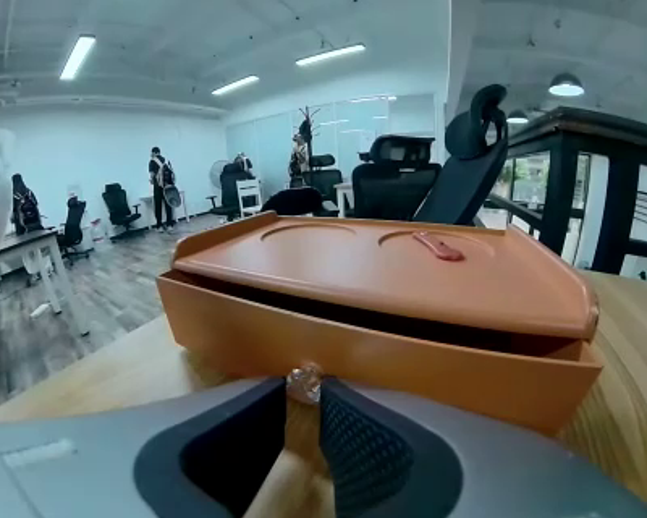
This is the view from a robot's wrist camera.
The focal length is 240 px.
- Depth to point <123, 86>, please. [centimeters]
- 334.4 cm from the camera.
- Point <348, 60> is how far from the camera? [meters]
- Roughly 4.106 m.
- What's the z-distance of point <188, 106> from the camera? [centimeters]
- Around 461.8 cm.
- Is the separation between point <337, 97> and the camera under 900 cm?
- yes
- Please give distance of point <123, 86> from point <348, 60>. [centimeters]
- About 453.5 cm apart.
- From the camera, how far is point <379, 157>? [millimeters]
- Roughly 1184 mm.
